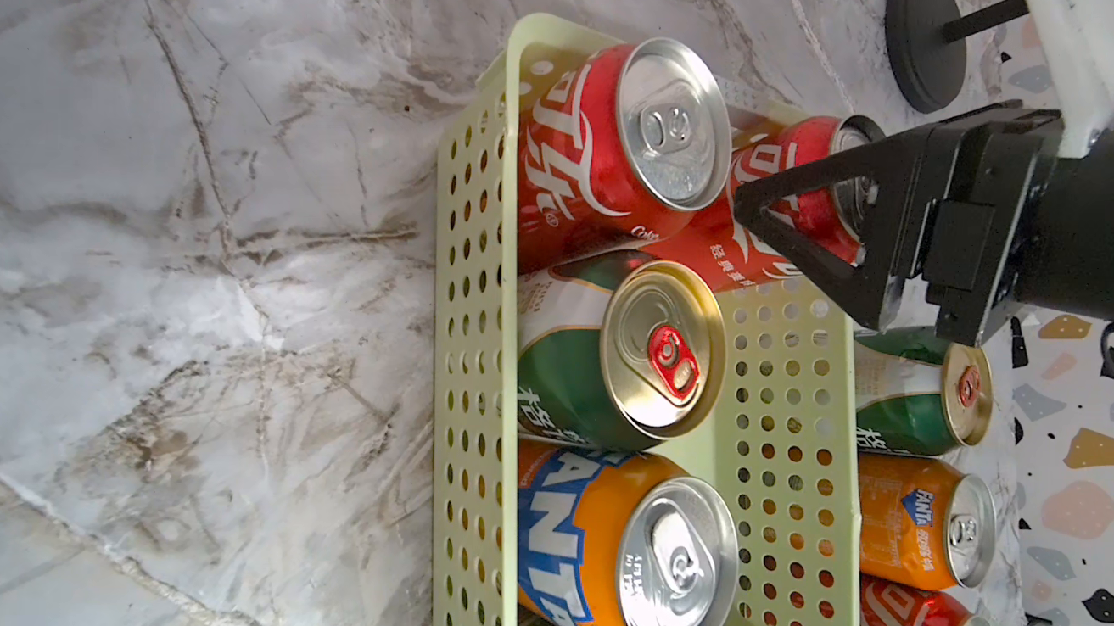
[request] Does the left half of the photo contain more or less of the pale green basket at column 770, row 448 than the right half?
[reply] Less
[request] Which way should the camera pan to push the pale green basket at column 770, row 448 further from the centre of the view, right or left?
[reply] Left
